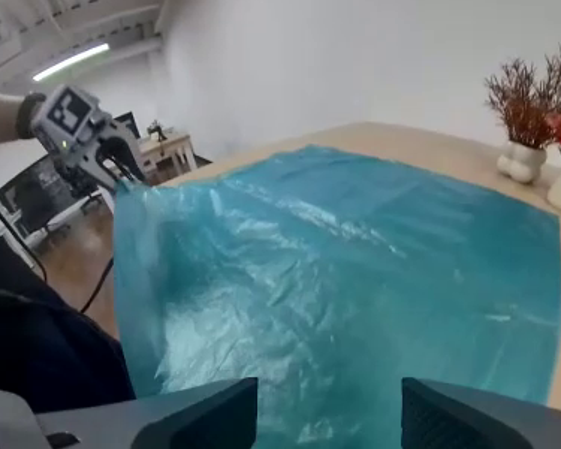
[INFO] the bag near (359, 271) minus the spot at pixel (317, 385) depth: 8.2 cm
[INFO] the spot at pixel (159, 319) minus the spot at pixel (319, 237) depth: -5.7 cm
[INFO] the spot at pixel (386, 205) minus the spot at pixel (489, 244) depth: 11.4 cm
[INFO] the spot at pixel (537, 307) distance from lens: 11.0 cm
